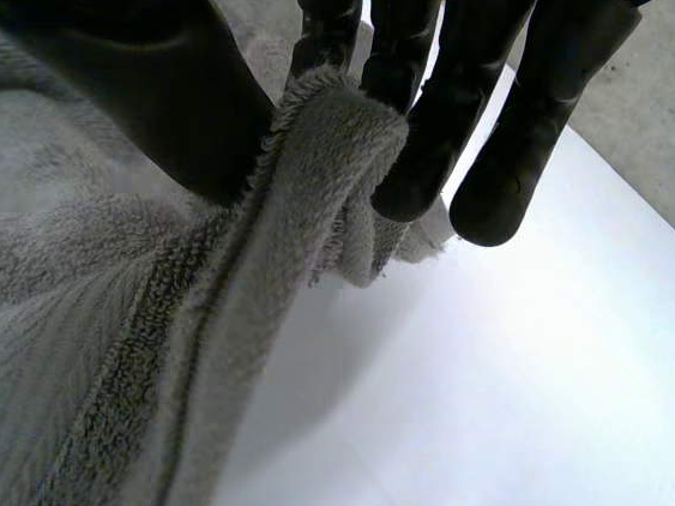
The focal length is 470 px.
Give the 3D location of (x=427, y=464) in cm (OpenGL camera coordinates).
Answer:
(4.2, -9.8, -21.8)

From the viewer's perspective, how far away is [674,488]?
0.285 m

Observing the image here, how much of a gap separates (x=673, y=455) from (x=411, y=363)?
0.198 metres

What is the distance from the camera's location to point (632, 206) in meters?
0.533

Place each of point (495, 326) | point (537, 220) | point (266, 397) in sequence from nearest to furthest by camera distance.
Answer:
1. point (266, 397)
2. point (495, 326)
3. point (537, 220)

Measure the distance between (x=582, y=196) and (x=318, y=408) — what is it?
0.395 metres

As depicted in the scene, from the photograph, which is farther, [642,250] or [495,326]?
[642,250]

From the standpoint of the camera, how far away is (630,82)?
0.539 meters

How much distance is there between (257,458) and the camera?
187mm

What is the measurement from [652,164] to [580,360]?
1.219ft

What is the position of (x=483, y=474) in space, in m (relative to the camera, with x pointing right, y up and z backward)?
(0.071, -0.107, -0.229)

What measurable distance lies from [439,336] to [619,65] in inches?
18.42

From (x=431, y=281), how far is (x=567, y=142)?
0.377 meters

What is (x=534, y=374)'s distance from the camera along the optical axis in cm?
27.9

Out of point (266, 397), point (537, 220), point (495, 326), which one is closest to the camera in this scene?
point (266, 397)

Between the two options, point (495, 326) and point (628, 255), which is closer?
point (495, 326)

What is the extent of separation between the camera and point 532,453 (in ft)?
0.816

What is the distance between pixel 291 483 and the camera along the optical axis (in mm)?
188

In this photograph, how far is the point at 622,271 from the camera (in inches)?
16.43

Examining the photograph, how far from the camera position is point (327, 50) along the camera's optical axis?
13.7cm

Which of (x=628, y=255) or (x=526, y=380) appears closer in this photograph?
(x=526, y=380)

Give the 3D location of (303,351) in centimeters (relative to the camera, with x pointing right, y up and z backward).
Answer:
(-1.6, -4.6, -22.1)

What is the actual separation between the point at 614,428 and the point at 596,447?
2.5cm
